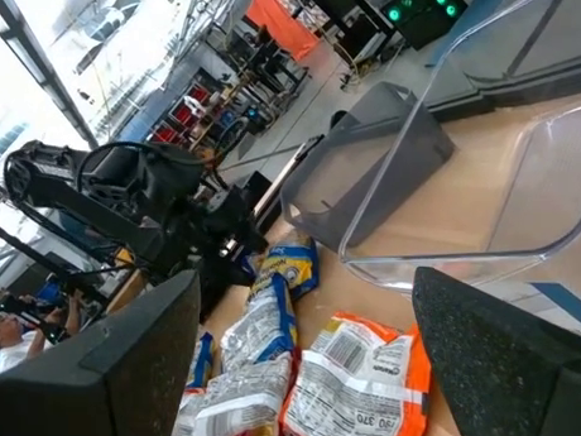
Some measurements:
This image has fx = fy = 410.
How far away from the viewer does pixel x=519, y=399 sit?
(A) 2 cm (B) 7 cm (C) 4 cm (D) 1 cm

(B) 7 cm

depth of pixel x=332, y=399 relative to pixel x=131, y=418, how much more
(A) 35 cm (B) 23 cm

(B) 23 cm

Say how far pixel x=519, y=399 is from pixel x=131, y=418.
(A) 4 cm (B) 6 cm (C) 11 cm (D) 19 cm

(B) 6 cm

I need to know which of pixel x=129, y=322 and pixel x=47, y=34 is farther from the camera.
(A) pixel x=129, y=322 (B) pixel x=47, y=34

(B) pixel x=47, y=34

6 cm: is pixel x=164, y=306 farther than that from the camera?
(A) No (B) Yes

(B) Yes

how far away is pixel x=3, y=25 from the camera in this shot
(A) 202 cm (B) 342 cm (C) 579 cm (D) 119 cm

(B) 342 cm

